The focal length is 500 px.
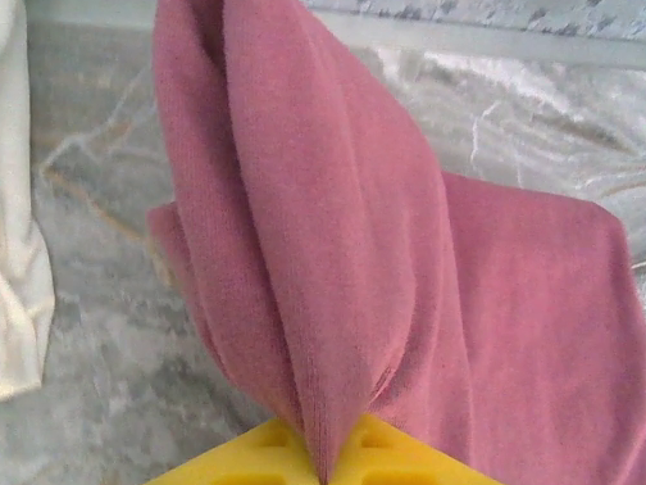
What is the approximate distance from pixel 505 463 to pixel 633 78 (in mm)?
255

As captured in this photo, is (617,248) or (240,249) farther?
(617,248)

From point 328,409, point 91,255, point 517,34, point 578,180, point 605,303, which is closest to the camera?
point 328,409

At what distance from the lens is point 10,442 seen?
0.579ft

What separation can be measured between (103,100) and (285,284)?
0.185 m

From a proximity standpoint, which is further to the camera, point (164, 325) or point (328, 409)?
point (164, 325)

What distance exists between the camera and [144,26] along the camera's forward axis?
23.7cm

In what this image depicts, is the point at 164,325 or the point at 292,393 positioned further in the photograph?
the point at 164,325

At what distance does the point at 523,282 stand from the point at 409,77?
12.2cm

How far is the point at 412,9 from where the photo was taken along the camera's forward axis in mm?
292

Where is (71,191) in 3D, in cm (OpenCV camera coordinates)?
(-10.4, -2.1, 20.7)

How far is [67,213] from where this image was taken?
0.669 feet

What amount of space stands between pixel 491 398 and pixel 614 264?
100mm

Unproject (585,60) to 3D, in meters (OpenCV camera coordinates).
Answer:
(0.162, -0.112, 0.315)

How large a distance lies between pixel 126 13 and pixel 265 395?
223 mm

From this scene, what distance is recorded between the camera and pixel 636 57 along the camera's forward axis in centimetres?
33.1

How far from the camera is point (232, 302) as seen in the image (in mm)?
77

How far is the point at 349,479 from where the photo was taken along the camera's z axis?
0.068m

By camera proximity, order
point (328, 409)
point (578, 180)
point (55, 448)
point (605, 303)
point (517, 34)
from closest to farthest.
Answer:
point (328, 409) → point (55, 448) → point (605, 303) → point (578, 180) → point (517, 34)

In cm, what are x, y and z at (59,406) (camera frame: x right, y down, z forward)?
(-9.9, 6.1, 18.4)

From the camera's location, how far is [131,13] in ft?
0.780

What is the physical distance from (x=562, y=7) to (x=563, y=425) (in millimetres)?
243

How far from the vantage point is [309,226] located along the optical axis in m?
0.078
